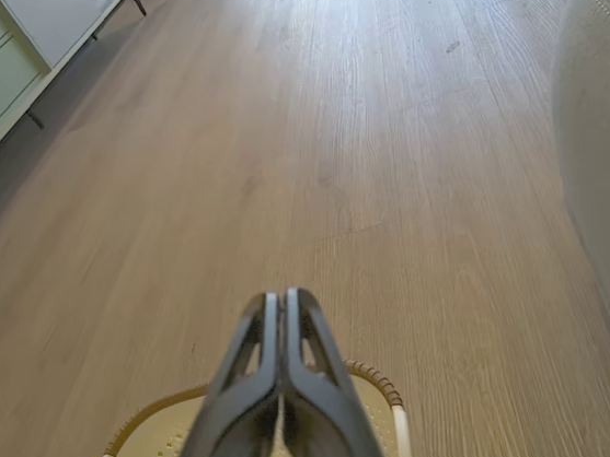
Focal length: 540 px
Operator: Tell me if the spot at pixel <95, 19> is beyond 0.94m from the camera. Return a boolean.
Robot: true
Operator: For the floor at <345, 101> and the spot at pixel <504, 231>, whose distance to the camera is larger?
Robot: floor at <345, 101>
